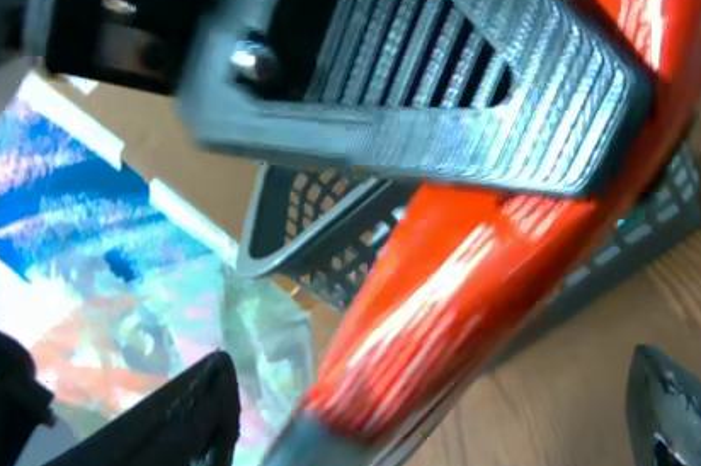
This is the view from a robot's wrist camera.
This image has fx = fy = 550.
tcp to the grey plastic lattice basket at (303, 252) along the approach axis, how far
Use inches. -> I'd say 12.9in.
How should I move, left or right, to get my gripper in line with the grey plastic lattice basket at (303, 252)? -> Left.
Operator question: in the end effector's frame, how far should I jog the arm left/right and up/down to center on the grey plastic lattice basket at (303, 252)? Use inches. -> It's 4.0in left and 6.4in down in the gripper's frame.
